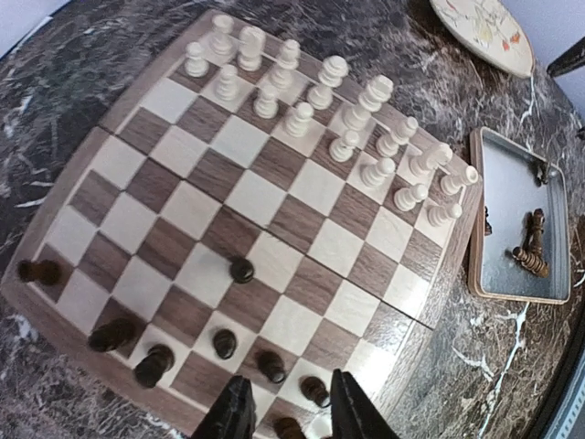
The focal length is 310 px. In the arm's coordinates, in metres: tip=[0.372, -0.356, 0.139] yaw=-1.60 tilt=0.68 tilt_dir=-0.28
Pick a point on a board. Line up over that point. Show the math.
Board: at (184, 183)
Going straight down, the gripper lands at: (261, 344)
Gap right in the picture ≈ -0.051 m
Gap up in the picture ≈ 0.101 m
Picture right, in the arm's axes = (cos(yaw), sin(yaw)) = (cos(-1.60), sin(-1.60)) = (-0.029, -1.000)
Picture up, in the arm's axes = (-sin(yaw), cos(yaw)) = (1.000, -0.029)
Move = gap right * picture right + gap up * picture up = -0.051 * (-0.029, -1.000) + 0.101 * (1.000, -0.029) = (0.102, 0.048) m
Target = tip + move = (0.372, -0.356) + (0.102, 0.048) = (0.474, -0.308) m
Distance to move = sqrt(0.102^2 + 0.048^2) = 0.113 m
Lined up before the move (within 0.02 m)? 0.113 >= 0.02, so no
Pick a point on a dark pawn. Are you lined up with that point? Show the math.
Dark pawn: at (159, 360)
Going straight down, the gripper lands at: (261, 344)
Gap right in the picture ≈ -0.058 m
Gap up in the picture ≈ -0.007 m
Picture right, in the arm's axes = (cos(yaw), sin(yaw)) = (cos(-1.60), sin(-1.60)) = (-0.029, -1.000)
Picture up, in the arm's axes = (-sin(yaw), cos(yaw)) = (1.000, -0.029)
Move = gap right * picture right + gap up * picture up = -0.058 * (-0.029, -1.000) + (-0.007) * (1.000, -0.029) = (-0.005, 0.058) m
Target = tip + move = (0.372, -0.356) + (-0.005, 0.058) = (0.367, -0.298) m
Distance to move = sqrt((-0.005)^2 + 0.058^2) = 0.058 m
Lined up (within 0.02 m)? 0.058 >= 0.02, so no
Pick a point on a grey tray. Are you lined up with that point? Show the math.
Grey tray: at (506, 165)
Going straight down, the gripper lands at: (261, 344)
Gap right in the picture ≈ 0.268 m
Gap up in the picture ≈ 0.153 m
Picture right, in the arm's axes = (cos(yaw), sin(yaw)) = (cos(-1.60), sin(-1.60)) = (-0.029, -1.000)
Picture up, in the arm's axes = (-sin(yaw), cos(yaw)) = (1.000, -0.029)
Move = gap right * picture right + gap up * picture up = 0.268 * (-0.029, -1.000) + 0.153 * (1.000, -0.029) = (0.145, -0.272) m
Target = tip + move = (0.372, -0.356) + (0.145, -0.272) = (0.517, -0.628) m
Distance to move = sqrt(0.145^2 + (-0.272)^2) = 0.308 m
Lined up (within 0.02 m)? 0.308 >= 0.02, so no
